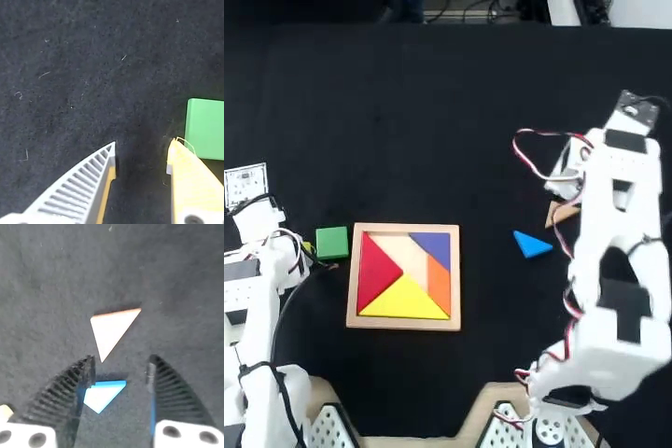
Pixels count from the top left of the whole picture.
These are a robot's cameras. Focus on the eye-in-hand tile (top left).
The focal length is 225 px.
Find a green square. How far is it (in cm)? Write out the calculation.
Position in the image: (218, 128)
Opposite edges: (213, 159), (218, 101)
Apparent size = sqrt((218 - 213)**2 + (159 - 101)**2) = 58 px
Actual size ~ 3.4 cm
Depth = focal length * actual size / apparent size = 225 * 3.4 / 58 = 13.2 cm
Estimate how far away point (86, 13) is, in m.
0.138
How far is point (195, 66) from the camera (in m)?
0.139
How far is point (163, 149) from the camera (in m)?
0.138
